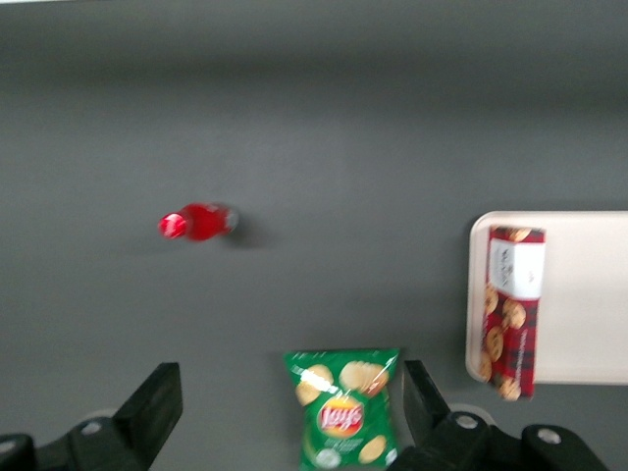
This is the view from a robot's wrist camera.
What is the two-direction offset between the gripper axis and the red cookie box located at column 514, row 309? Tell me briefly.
Shift 0.271 m right and 0.091 m down.

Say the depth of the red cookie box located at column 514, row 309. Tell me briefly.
It's roughly 0.491 m from the lens.

